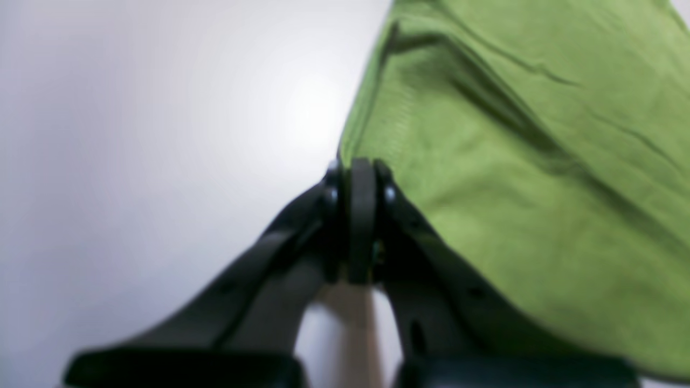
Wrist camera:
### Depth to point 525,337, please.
about 52 millimeters

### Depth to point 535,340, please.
about 51 millimeters

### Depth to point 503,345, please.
about 51 millimeters

